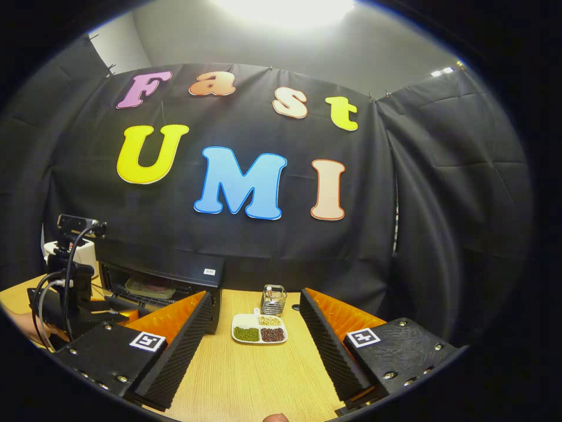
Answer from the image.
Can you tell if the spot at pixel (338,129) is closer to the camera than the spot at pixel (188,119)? No.
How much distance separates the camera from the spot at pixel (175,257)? 492 mm, roughly.
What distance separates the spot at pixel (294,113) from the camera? Its depth is about 779 mm.
